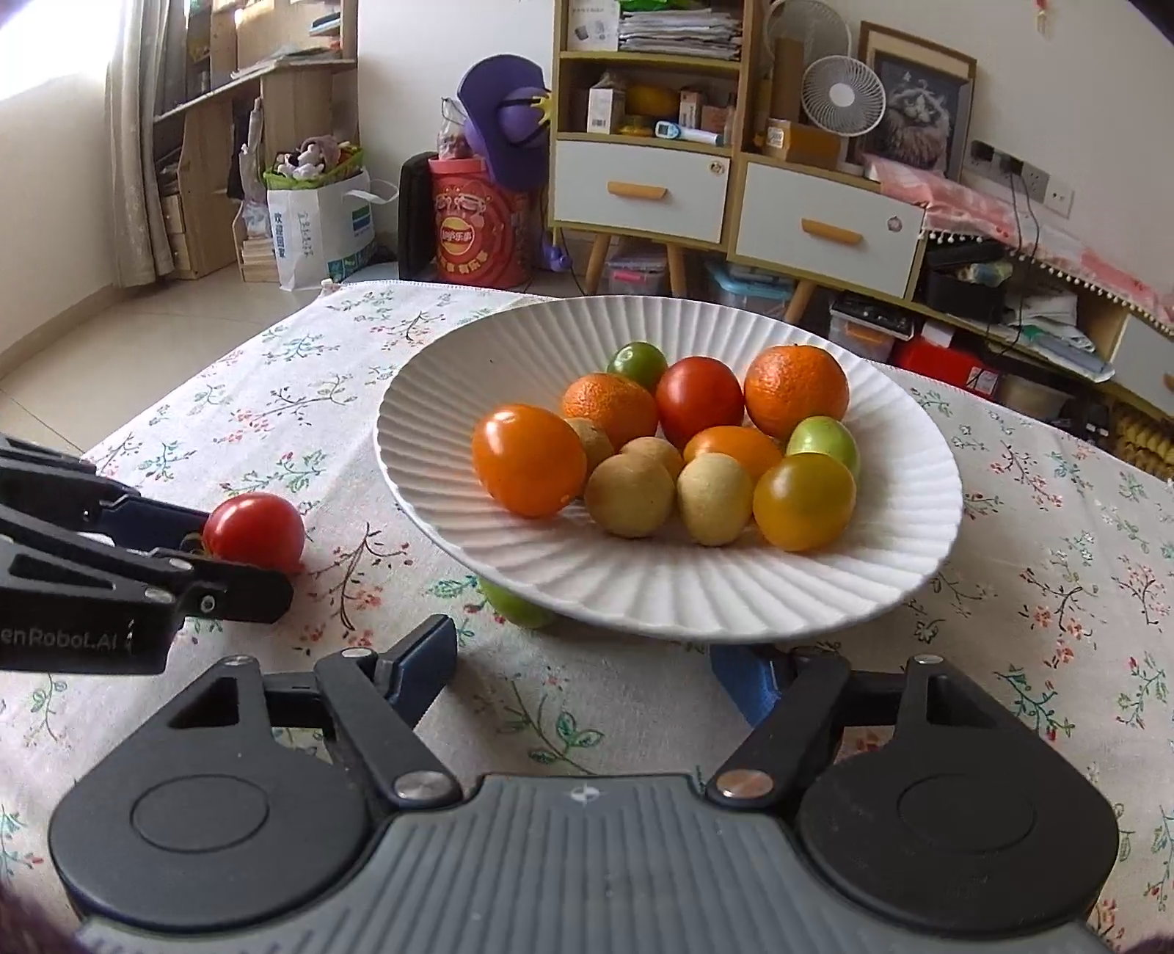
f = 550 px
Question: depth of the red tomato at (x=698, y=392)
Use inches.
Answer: approximately 7.9 inches

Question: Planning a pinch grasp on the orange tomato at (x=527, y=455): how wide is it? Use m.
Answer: approximately 0.030 meters

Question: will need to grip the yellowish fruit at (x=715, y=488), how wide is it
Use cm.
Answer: approximately 2.2 centimeters

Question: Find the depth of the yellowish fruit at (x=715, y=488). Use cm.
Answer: approximately 15.7 centimeters

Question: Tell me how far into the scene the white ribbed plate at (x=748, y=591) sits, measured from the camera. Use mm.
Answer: approximately 131 millimeters

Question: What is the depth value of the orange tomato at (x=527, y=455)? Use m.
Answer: approximately 0.149 meters

